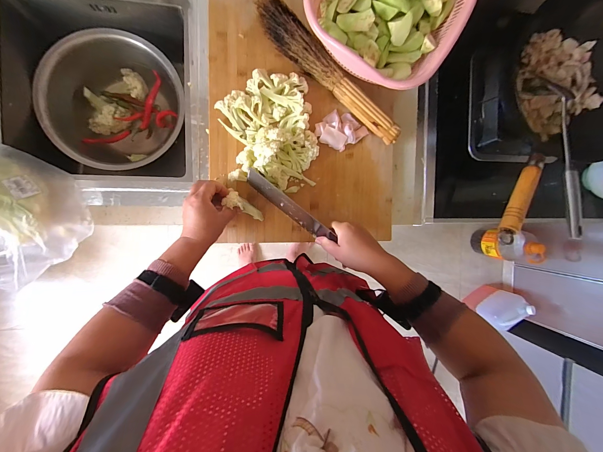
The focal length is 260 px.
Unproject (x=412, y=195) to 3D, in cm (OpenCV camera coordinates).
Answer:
(25.5, -7.0, 60.1)

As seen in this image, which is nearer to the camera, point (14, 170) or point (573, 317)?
point (14, 170)

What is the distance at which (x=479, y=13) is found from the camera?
631mm

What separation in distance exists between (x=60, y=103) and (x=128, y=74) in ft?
0.514

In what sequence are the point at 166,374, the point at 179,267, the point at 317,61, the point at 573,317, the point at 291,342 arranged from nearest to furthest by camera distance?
the point at 166,374 < the point at 291,342 < the point at 179,267 < the point at 317,61 < the point at 573,317

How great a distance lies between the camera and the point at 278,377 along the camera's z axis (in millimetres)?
223

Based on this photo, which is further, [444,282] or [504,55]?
[444,282]

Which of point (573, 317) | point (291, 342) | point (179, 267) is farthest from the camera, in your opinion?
point (573, 317)

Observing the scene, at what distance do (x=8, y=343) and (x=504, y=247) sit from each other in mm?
2458

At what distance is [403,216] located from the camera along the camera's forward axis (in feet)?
1.955

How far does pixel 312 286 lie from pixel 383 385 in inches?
8.15

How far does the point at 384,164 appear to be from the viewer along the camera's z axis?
0.572 meters

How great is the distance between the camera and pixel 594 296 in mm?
1113

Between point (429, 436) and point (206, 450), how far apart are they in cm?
15.8

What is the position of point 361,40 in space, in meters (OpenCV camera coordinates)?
(0.102, -0.314, 0.444)

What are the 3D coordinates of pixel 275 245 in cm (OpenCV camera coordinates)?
(-13.0, 9.9, 130.1)

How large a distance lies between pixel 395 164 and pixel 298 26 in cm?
33.0

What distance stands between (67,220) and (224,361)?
468 millimetres

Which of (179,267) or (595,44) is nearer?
(179,267)

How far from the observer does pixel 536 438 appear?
23.4 cm

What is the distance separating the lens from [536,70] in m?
0.555

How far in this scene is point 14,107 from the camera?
1.649 feet

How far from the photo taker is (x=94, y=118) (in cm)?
62.3
